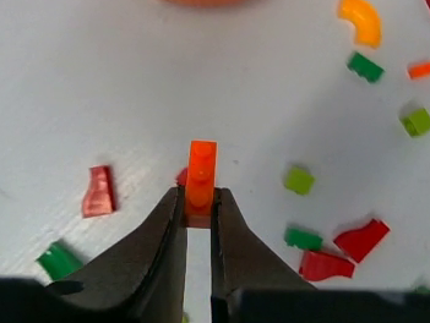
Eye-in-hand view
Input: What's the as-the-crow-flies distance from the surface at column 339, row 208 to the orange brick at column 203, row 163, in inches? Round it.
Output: around 8 inches
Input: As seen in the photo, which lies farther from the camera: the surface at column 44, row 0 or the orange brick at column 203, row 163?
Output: the surface at column 44, row 0
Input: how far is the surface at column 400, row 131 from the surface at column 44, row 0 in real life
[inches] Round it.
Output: around 10 inches
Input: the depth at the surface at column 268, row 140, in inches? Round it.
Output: around 13 inches
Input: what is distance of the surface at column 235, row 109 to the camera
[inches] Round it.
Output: around 13 inches
